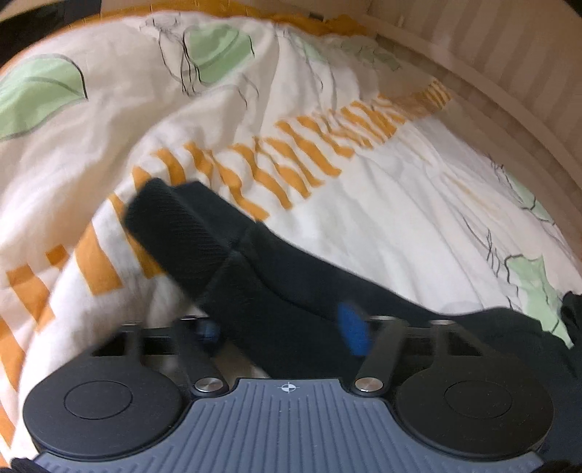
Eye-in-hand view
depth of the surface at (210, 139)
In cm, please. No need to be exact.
25 centimetres
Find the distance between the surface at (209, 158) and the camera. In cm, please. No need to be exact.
24 centimetres
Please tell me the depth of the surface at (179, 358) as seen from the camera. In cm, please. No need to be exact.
7 centimetres
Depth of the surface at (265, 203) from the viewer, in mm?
251 millimetres
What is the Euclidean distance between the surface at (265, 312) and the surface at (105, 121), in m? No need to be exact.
0.22 metres
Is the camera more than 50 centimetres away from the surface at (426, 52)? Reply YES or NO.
YES
